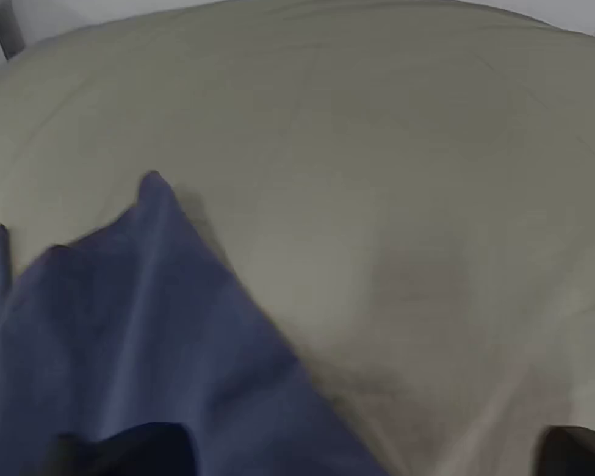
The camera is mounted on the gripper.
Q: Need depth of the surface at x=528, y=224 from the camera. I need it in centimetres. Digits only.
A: 16.1
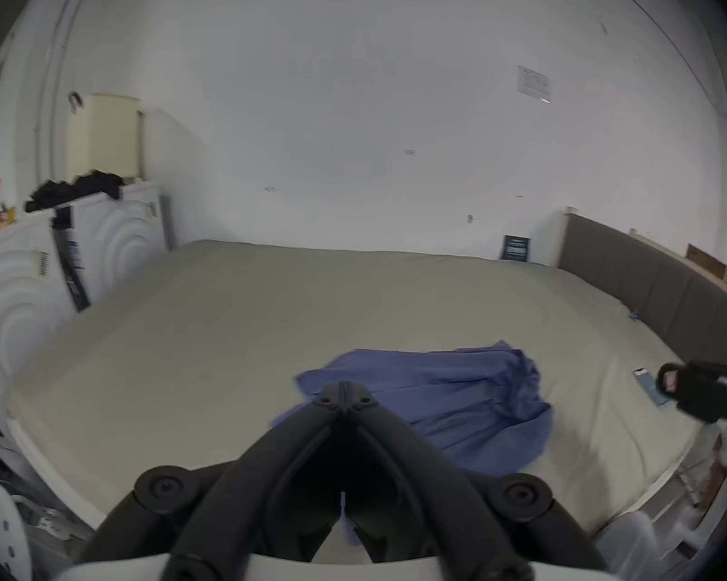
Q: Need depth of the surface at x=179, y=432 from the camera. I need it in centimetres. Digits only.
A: 29.9
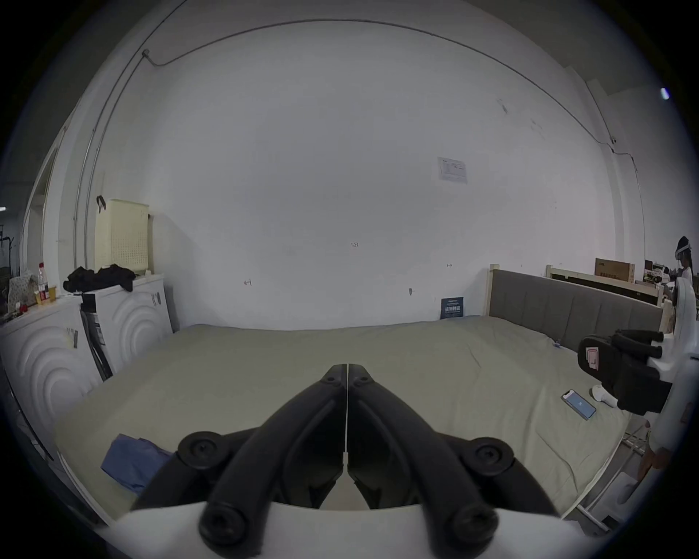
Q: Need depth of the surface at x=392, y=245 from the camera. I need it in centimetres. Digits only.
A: 117.8
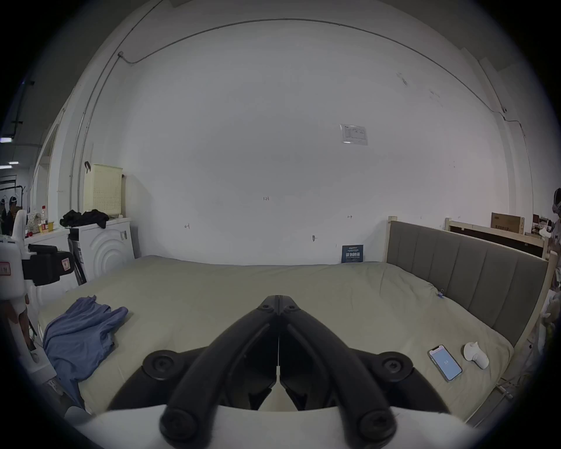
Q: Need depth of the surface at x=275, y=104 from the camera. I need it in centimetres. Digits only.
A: 106.4
